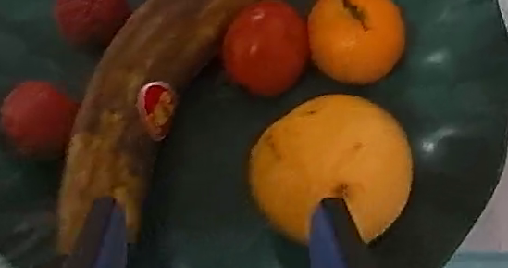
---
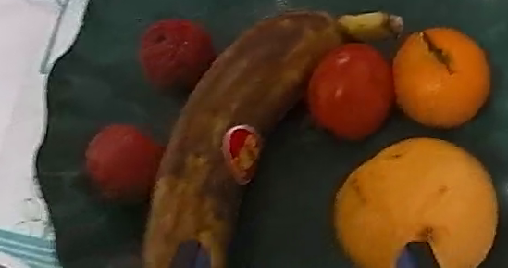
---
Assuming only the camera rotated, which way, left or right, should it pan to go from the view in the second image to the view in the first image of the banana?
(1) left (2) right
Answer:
2
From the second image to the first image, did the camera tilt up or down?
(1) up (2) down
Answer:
2
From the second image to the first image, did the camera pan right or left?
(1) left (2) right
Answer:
2
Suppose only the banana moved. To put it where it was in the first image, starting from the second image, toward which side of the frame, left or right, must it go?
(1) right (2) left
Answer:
2
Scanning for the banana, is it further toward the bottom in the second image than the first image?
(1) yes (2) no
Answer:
1
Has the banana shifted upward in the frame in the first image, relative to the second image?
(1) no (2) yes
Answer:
2
